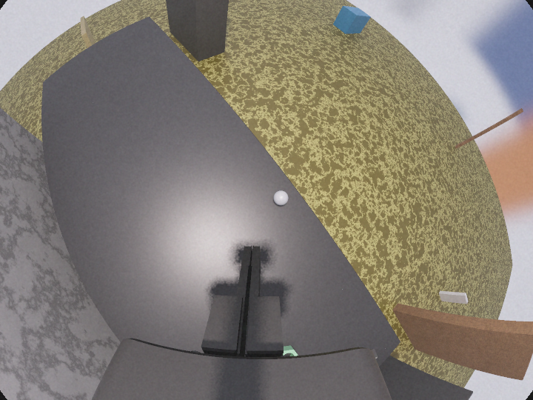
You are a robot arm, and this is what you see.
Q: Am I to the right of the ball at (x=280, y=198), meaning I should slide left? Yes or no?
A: no
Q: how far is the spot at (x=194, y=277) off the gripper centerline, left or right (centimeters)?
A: left by 12.4 centimeters
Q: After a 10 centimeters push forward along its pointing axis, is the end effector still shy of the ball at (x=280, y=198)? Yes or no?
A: yes
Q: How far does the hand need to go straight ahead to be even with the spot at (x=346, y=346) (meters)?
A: 0.105 meters
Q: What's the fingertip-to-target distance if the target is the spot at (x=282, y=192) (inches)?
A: 9.7 inches
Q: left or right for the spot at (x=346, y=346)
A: right
